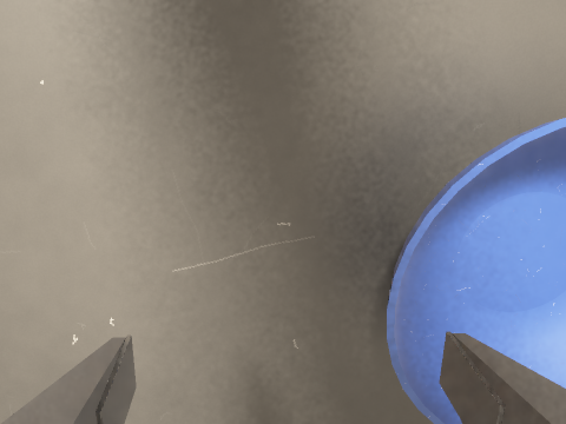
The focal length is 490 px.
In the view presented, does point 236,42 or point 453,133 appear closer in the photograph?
point 236,42

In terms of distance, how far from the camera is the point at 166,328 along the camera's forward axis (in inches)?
9.31

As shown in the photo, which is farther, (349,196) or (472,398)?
(349,196)

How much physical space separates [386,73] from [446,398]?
0.466 ft

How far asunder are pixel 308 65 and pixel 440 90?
0.056 metres

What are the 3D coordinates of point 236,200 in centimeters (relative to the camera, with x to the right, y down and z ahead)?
(-2.1, -0.5, 21.5)

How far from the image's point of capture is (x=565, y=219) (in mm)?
226

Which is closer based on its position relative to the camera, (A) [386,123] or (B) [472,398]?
(B) [472,398]

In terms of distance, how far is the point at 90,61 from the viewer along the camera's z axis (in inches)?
7.47

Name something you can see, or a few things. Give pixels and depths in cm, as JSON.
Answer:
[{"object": "bowl", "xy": [524, 265], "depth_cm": 23.3}]

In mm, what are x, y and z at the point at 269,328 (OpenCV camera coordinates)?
(-7, 57, 241)

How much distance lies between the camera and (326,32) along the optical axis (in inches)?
7.60

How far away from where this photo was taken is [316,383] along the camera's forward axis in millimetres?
255

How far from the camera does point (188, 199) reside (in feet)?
0.701

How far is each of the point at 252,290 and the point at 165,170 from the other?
2.79 inches

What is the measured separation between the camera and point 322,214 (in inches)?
8.70

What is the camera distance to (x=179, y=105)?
0.199m

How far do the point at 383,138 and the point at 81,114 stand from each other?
0.127 m
